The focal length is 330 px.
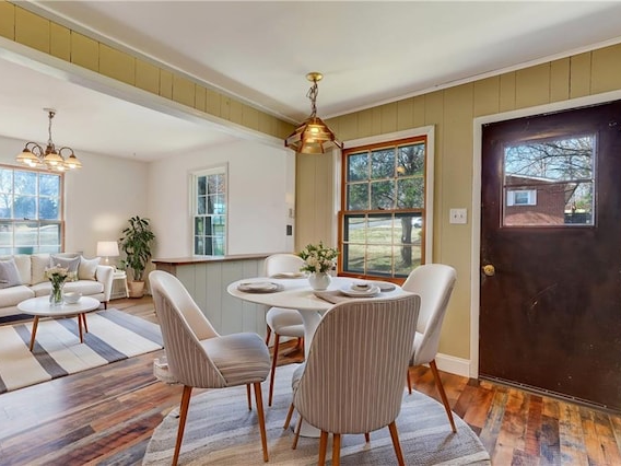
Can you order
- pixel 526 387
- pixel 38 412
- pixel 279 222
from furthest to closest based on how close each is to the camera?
1. pixel 279 222
2. pixel 526 387
3. pixel 38 412

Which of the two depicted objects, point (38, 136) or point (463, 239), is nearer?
point (463, 239)

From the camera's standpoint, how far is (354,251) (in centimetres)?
348

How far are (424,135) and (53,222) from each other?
563 centimetres

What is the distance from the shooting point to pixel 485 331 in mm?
2687

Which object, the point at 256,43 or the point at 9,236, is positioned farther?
the point at 9,236

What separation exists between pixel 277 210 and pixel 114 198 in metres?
3.54

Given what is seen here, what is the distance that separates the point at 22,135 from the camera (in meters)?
4.49

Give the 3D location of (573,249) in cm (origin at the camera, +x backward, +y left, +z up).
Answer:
(-234, -182, -12)

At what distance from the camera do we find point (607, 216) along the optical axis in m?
2.23

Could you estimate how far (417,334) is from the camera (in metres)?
2.15

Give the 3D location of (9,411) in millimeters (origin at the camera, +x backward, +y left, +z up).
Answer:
(-2115, 1983, -1175)

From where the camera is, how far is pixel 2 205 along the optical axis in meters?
4.67

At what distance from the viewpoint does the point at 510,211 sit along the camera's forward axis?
2585mm

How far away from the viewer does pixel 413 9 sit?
6.09ft

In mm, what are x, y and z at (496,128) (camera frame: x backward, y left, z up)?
(-2634, -1459, 821)

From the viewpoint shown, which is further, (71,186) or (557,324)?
(71,186)

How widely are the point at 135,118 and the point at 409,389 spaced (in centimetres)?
396

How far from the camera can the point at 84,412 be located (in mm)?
2118

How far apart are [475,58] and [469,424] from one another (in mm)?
2478

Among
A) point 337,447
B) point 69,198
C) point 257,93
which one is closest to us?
point 337,447

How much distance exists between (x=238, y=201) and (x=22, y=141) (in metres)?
3.35

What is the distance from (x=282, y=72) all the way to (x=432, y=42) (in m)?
1.10
